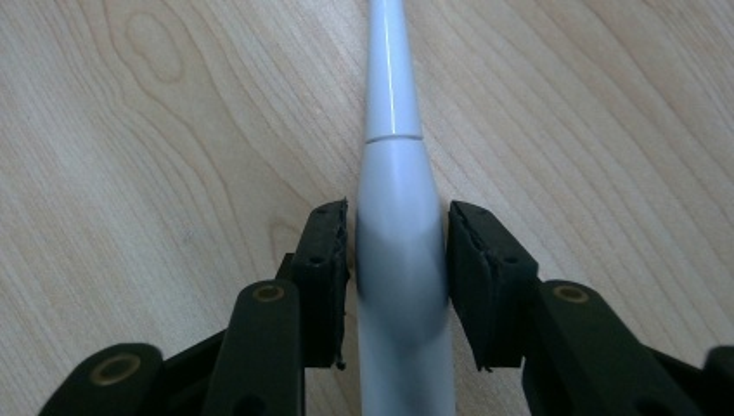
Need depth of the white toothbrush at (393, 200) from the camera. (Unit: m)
It's 0.087 m away.

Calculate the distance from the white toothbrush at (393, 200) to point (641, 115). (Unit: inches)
~3.4 in

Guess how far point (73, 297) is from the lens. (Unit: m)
About 0.116 m.

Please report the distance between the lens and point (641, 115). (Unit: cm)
Close to 11.3 cm.

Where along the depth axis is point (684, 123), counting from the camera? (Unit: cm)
The camera is 11.3 cm from point (684, 123).

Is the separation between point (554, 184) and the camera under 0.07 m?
no

